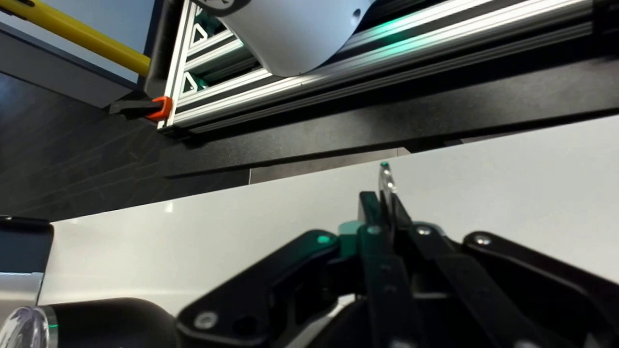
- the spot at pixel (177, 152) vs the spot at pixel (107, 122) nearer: the spot at pixel (177, 152)
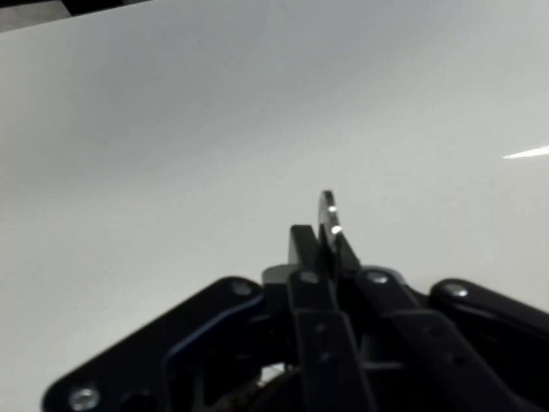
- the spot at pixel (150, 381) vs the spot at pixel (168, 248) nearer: the spot at pixel (150, 381)
